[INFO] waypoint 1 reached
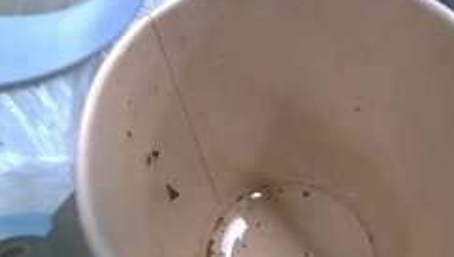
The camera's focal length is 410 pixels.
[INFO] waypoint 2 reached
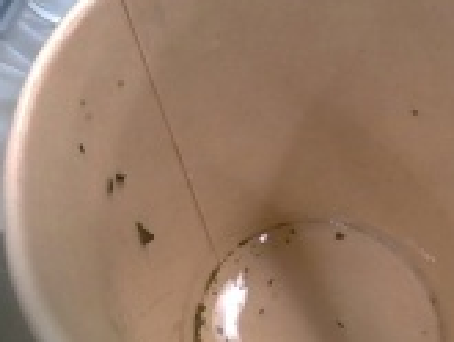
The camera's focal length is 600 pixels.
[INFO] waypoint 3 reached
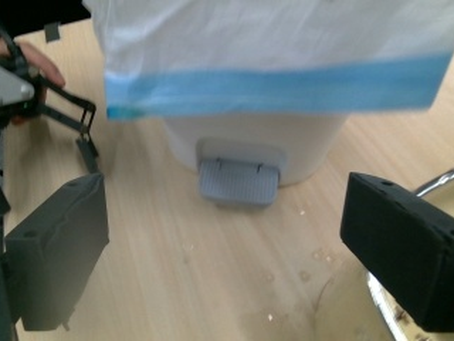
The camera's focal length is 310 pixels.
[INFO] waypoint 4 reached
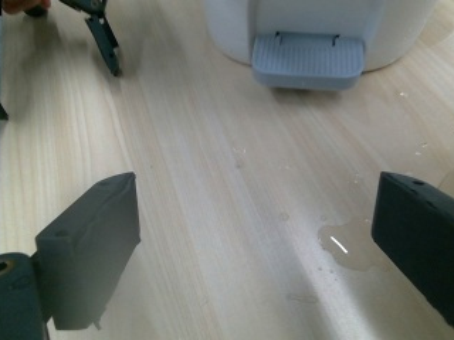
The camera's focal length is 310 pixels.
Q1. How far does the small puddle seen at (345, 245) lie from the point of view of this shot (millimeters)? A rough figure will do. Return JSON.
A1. {"estimate_mm": 162}

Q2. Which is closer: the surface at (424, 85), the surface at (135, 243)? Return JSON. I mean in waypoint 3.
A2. {"estimate": "surface at (424, 85)"}

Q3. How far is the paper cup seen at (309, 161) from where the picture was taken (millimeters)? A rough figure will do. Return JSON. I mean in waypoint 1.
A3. {"estimate_mm": 150}

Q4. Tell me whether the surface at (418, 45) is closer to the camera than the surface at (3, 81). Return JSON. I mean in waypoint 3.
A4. {"estimate": true}

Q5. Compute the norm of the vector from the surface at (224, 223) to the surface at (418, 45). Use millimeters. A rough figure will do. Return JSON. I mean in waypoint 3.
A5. {"estimate_mm": 202}

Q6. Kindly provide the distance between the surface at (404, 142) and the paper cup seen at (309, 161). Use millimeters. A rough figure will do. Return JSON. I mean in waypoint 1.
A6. {"estimate_mm": 52}

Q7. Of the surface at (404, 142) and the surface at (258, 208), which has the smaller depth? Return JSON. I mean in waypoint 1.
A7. {"estimate": "surface at (404, 142)"}

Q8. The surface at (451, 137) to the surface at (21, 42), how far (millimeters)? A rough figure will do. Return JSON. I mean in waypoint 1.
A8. {"estimate_mm": 174}

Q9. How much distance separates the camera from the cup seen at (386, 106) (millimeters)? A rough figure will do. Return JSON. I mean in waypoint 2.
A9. {"estimate_mm": 118}

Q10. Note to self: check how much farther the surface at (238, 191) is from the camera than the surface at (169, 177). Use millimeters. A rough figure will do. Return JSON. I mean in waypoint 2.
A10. {"estimate_mm": 27}

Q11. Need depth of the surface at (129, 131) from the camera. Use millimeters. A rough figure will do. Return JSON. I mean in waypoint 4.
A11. {"estimate_mm": 213}

